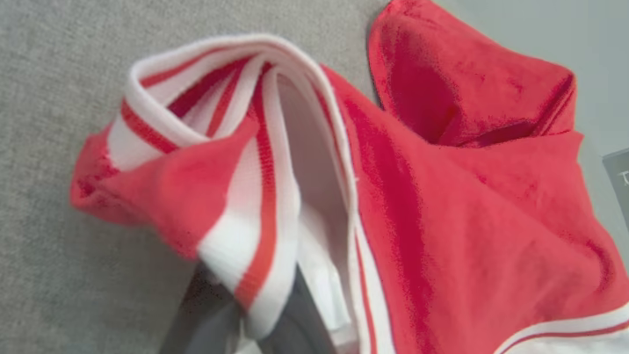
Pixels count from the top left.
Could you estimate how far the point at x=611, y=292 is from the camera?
21.1 centimetres
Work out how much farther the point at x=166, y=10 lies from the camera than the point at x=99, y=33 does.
2.4 centimetres
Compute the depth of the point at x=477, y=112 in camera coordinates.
23.8 centimetres
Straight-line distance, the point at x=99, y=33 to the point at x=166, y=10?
3.2 centimetres
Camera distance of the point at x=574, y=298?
20.7 centimetres
